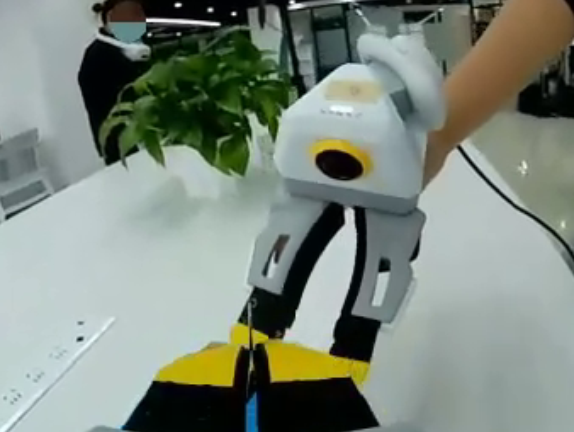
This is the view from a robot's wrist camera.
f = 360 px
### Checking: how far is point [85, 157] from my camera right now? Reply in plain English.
The range from the camera to point [85, 157] is 278 centimetres.

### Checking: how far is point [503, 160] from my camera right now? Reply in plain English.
The range from the camera to point [503, 160] is 316 centimetres.

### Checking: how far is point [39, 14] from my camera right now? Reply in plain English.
The range from the camera to point [39, 14] is 213 centimetres.

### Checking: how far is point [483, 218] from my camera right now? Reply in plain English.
The range from the camera to point [483, 218] is 52 centimetres.

